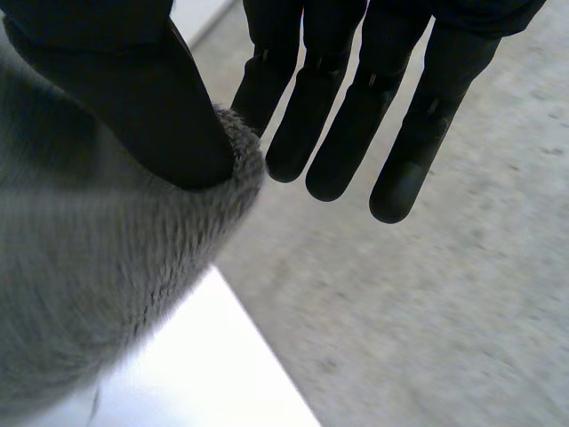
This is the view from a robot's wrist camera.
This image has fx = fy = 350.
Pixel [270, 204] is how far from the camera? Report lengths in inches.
28.1 inches

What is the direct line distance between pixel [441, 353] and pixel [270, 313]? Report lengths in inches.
11.7 inches

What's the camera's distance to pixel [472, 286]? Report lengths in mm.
543 millimeters

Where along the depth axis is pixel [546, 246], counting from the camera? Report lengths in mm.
515 millimeters

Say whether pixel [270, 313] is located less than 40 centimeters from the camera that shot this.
no

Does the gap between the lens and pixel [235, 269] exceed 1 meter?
no

